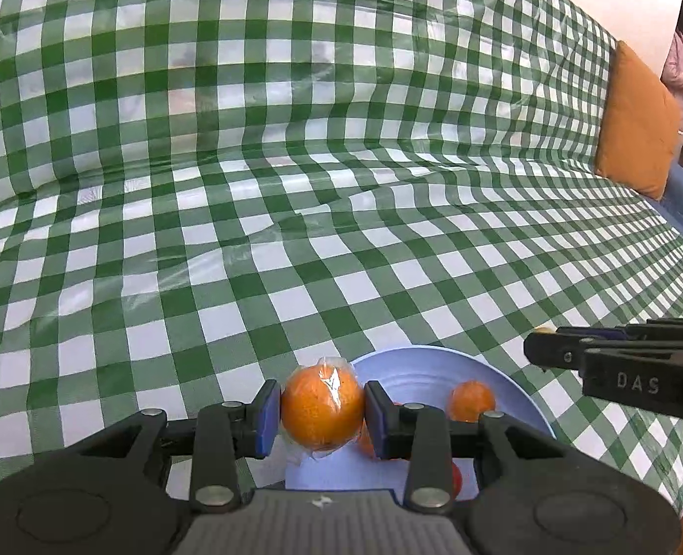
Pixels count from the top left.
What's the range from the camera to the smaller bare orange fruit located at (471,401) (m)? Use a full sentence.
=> The distance from the camera to the smaller bare orange fruit located at (471,401) comes out to 0.235 m.
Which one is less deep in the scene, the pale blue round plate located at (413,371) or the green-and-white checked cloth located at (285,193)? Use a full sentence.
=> From the camera's viewpoint, the closer of the pale blue round plate located at (413,371) and the green-and-white checked cloth located at (285,193) is the pale blue round plate.
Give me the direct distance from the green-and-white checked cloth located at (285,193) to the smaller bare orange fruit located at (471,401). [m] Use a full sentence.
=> The estimated distance from the smaller bare orange fruit located at (471,401) to the green-and-white checked cloth located at (285,193) is 0.302 m.
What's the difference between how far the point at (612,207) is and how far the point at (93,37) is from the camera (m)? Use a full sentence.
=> Compared with the point at (93,37), the point at (612,207) is farther from the lens by 0.428 m.
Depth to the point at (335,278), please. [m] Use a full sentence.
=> The range from the camera to the point at (335,278) is 0.336 m.
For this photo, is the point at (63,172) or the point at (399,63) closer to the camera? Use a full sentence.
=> Comparing the point at (63,172) with the point at (399,63), the nearer to the camera is the point at (63,172).
